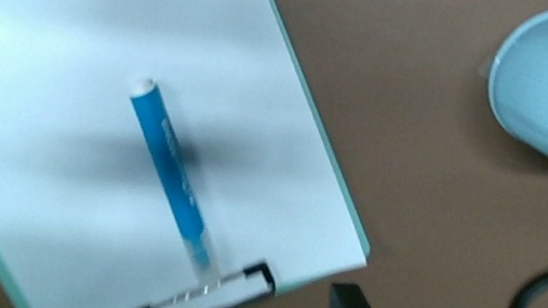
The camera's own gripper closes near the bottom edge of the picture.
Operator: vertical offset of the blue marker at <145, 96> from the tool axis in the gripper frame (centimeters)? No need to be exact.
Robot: 4 cm up
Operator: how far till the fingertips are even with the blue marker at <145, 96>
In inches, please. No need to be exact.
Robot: 6 in
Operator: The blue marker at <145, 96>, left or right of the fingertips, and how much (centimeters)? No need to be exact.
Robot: 2 cm to the left
